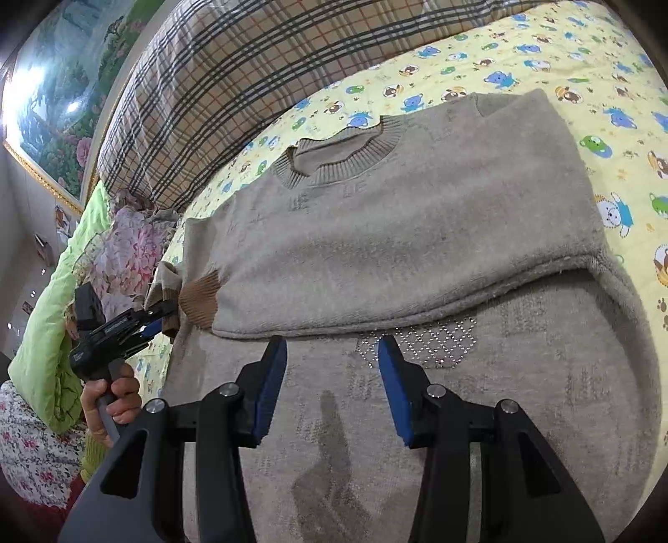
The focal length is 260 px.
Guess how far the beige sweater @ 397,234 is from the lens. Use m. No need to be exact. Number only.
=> 0.17
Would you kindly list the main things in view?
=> Sweater, patterned sheet, pillows, framed picture, grippers, hand
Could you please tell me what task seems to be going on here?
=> Folding a garment on a bed
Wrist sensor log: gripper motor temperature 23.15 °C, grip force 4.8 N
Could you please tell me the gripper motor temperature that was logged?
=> The gripper motor temperature was logged as 23.15 °C.
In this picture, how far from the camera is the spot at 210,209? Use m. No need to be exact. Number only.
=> 0.46
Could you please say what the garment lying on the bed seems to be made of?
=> Soft knitted fabric
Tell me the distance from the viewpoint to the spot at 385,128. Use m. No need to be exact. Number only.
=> 0.25
